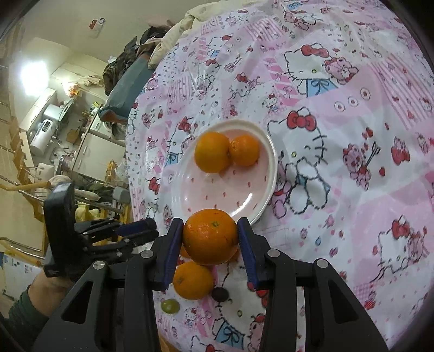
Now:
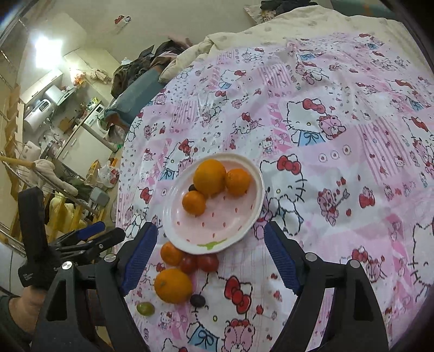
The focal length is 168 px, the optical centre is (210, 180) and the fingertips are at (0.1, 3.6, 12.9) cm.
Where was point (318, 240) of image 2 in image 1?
[351, 211]
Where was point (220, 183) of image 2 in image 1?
[225, 156]
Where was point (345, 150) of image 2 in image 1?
[364, 94]
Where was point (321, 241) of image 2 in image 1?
[355, 213]
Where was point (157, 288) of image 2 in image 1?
[176, 284]
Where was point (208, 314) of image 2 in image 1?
[232, 308]
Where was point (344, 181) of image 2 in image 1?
[370, 133]
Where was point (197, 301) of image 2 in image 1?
[219, 295]
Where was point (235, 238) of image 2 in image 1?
[250, 220]
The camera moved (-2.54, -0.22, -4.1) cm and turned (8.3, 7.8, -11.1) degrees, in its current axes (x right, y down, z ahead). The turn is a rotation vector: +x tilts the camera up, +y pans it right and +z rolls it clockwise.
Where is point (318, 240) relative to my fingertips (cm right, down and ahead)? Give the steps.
Same point in image 1: (351, 211)
Lens distortion: significant, but it mostly cancels in the depth
Corrected for the turn = (351, 211) rotated by (-8.3, -7.8, 11.1) degrees = (311, 256)
Parallax in y = 256 - 240 = 16 px
Pixels from centre = 256 - 180 = 76 px
Depth = (focal length * move down - pixels from centre * move ahead) / parallax = (168 * (-0.22) - 76 * (-4.1)) / 16 = (-36.96 - (-311.6)) / 16 = 274.64 / 16 = 17.2 cm
Right of the camera ~ 13.8 cm
Down from the camera ~ 7.6 cm
From the fingertips = (right, down, depth) - fingertips = (13.8, 7.6, 17.2) - (0.1, 3.6, 12.9) = (13.7, 4.0, 4.3) cm
Between the fingers? no
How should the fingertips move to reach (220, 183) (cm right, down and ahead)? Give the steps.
Same point in image 1: (225, 156)
Lens distortion: small
Corrected for the turn = (225, 156) rotated by (-8.3, -7.8, 11.1) degrees = (204, 182)
Parallax in x = 204 - 220 = -16 px
Pixels from centre = 204 - 210 = -6 px
Depth = (focal length * move right - pixels from centre * move ahead) / parallax = (168 * (-2.54) - (-6) * (-4.1)) / (-16) = (-426.72 - 24.6) / (-16) = -451.32 / (-16) = 28.2 cm
Right of the camera = (x - centre x) * depth / focal length = (220 - 210) * 28.2 / 168 = 1.7 cm
Down from the camera = (y - centre y) * depth / focal length = (183 - 180) * 28.2 / 168 = 0.5 cm
From the fingertips = (right, down, depth) - fingertips = (1.7, 0.5, 28.2) - (0.1, 3.6, 12.9) = (1.6, -3.1, 15.3) cm
Between the fingers? no
